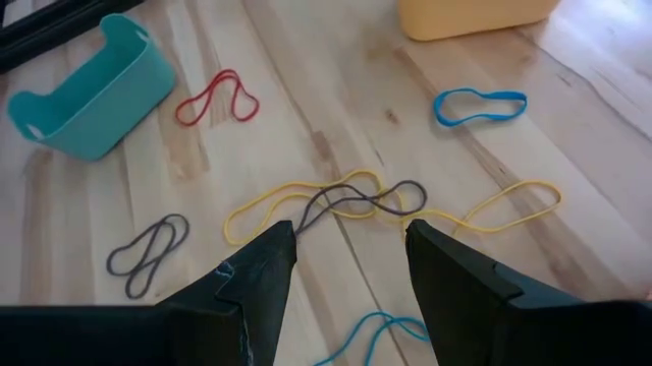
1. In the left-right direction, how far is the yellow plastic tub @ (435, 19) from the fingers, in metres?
Best guess: 0.087 m to the right.
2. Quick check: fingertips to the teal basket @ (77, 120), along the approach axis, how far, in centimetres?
21.5 cm in the pointing direction.
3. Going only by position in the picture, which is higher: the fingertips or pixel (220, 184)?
Pixel (220, 184) is higher in the picture.
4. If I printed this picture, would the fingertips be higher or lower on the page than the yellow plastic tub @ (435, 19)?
In the picture, the fingertips appear lower than the yellow plastic tub @ (435, 19).
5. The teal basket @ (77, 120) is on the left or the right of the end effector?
Left!
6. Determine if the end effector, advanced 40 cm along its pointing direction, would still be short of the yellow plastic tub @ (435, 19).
Nope
